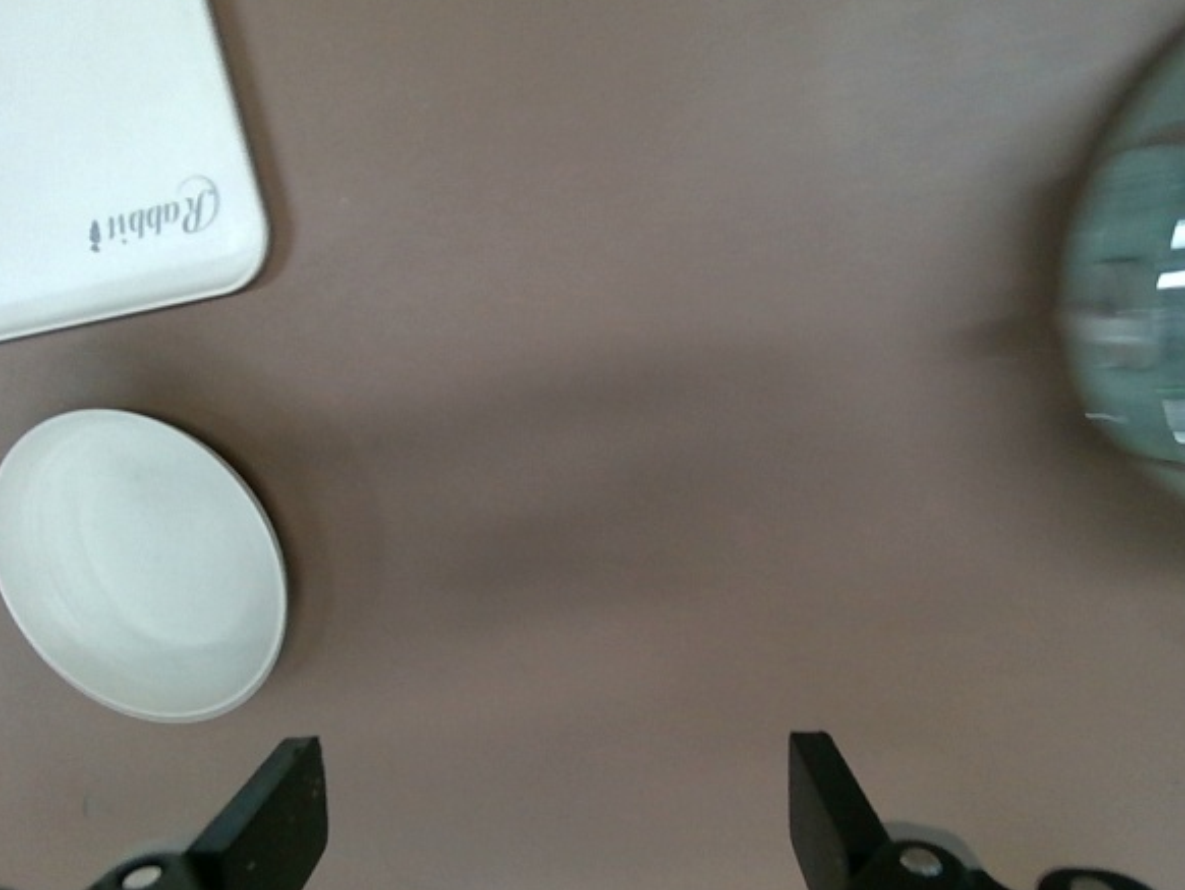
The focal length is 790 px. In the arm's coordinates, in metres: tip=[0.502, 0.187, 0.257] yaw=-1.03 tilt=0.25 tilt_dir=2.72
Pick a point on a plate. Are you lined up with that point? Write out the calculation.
Plate: at (137, 559)
Where the gripper would land: (686, 451)
Offset right in the image ~ -0.343 m
Offset up in the image ~ -0.083 m
Image right, in the arm's axes = (cos(yaw), sin(yaw)) = (cos(-1.03), sin(-1.03)) = (0.515, -0.857)
Image up, in the arm's axes = (-sin(yaw), cos(yaw)) = (0.857, 0.515)
Move = offset right * image right + offset up * image up = -0.343 * (0.515, -0.857) + (-0.083) * (0.857, 0.515) = (-0.248, 0.251) m
Target = tip + move = (0.502, 0.187) + (-0.248, 0.251) = (0.254, 0.438) m
Length of the move = sqrt((-0.248)**2 + 0.251**2) = 0.353 m
Lined up (within 0.02 m)? 0.353 >= 0.02, so no
